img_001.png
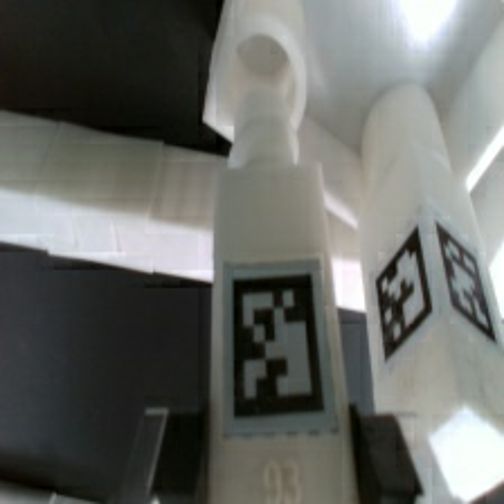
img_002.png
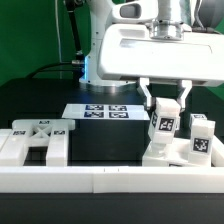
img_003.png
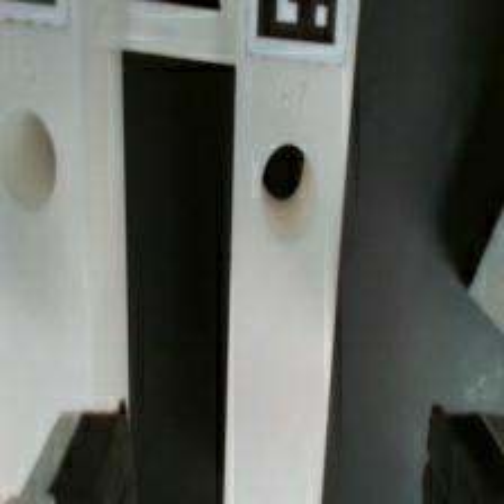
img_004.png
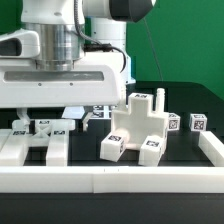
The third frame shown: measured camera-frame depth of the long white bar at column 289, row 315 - 10 cm
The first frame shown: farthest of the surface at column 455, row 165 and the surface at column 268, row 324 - the surface at column 455, row 165
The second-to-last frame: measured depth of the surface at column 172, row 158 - 13 cm
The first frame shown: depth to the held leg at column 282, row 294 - 8 cm
